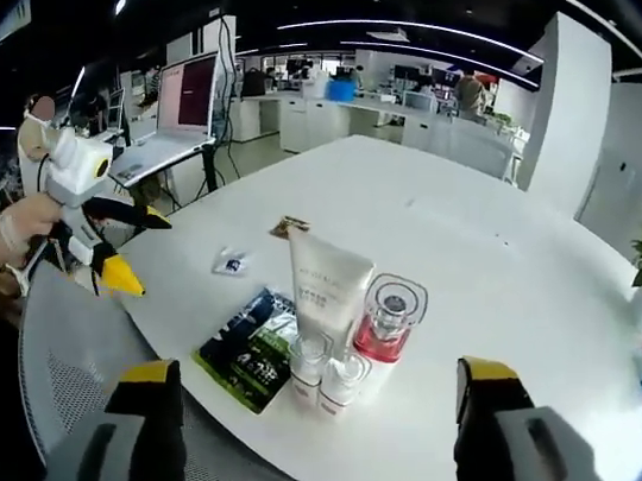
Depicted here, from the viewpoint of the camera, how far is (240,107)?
121.39 inches

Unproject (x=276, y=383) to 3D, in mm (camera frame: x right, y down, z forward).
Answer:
(-49, 155, 239)

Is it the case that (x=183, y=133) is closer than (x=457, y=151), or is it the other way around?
(x=183, y=133)

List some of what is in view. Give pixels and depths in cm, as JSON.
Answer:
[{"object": "red-capped bottle", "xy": [390, 320], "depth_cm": 14.3}, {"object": "white table", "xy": [476, 290], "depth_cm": 36.4}, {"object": "white tube", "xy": [326, 292], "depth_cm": 16.3}, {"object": "dark sachet", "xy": [246, 349], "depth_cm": 27.1}]

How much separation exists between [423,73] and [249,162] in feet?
12.375

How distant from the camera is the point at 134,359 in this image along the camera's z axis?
9.43 inches

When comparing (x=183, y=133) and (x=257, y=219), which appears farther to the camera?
(x=183, y=133)

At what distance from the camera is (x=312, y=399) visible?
0.194 meters

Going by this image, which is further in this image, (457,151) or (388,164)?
(457,151)

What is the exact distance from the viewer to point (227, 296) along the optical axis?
341 millimetres

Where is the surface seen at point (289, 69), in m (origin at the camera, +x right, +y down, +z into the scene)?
(-0.635, -3.517, 4.251)

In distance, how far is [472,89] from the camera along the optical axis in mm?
2612

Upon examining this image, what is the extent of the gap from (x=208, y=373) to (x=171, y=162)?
0.459m

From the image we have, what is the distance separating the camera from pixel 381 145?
1031mm

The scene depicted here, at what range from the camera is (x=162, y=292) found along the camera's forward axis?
334mm

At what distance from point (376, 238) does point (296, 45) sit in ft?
19.091

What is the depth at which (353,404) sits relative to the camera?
0.737 feet

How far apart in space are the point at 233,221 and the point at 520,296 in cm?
58.7
